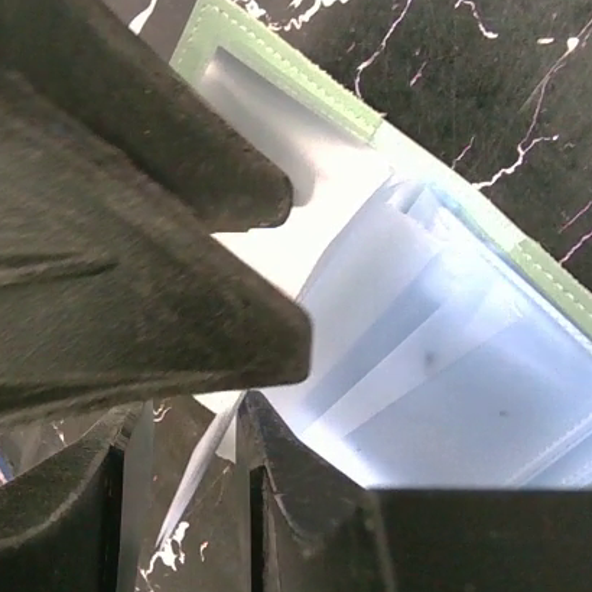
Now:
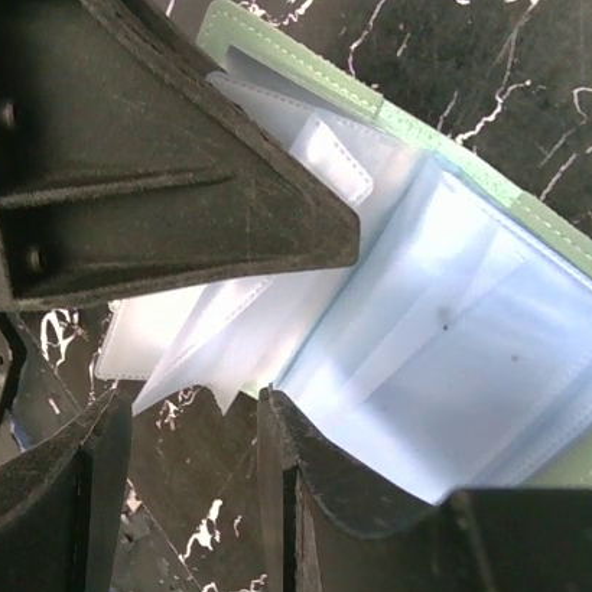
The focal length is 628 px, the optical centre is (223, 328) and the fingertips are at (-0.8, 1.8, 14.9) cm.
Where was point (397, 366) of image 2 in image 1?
[377, 408]
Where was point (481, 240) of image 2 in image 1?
[477, 287]
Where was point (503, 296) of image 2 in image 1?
[496, 349]
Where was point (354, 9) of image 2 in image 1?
[366, 25]
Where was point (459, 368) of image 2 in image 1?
[443, 417]
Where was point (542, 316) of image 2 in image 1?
[536, 374]
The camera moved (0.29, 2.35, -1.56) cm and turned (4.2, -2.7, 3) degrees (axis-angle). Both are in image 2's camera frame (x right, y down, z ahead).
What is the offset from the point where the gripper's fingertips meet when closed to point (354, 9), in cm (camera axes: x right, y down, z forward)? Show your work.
Match in image 1: (366, 25)
Lens distortion: small
Corrected for the turn = (366, 25) rotated by (-4.2, 2.7, -3) degrees = (378, 69)
Disparity in y = 69 - 9 = 60 px
Pixels from centre = 69 - 328 = -259 px
Depth = (focal length * move down - pixels from centre * move ahead) / disparity = (628 * 2.35 - (-259) * (-1.56)) / 60 = (1475.8 - 404.04) / 60 = 1071.76 / 60 = 17.9 cm
Right of the camera = (x - centre x) * depth / focal length = (354 - 223) * 17.9 / 628 = 3.7 cm
Down from the camera = (y - centre y) * depth / focal length = (9 - 328) * 17.9 / 628 = -9.1 cm
From the fingertips = (right, down, depth) - fingertips = (3.7, -9.1, 17.9) - (-0.8, 1.8, 14.9) = (4.5, -10.9, 3.0) cm
Between the fingers? no
